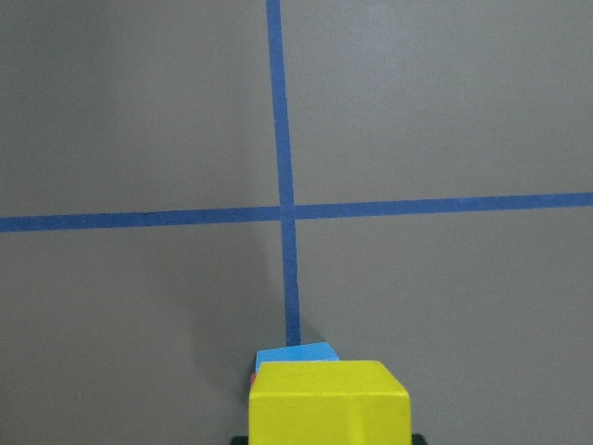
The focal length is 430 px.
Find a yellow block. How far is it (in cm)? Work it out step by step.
Pixel: (343, 402)
Edge pixels: (249, 402), (409, 402)
Span in the image = 409 − 249 = 160 px
Actual span ≈ 5.3 cm
Depth = focal length × actual span ÷ span in the image = 430 × 5.3 ÷ 160 = 14.2 cm
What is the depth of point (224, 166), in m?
0.298
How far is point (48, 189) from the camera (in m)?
0.289
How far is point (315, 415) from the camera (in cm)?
14.1
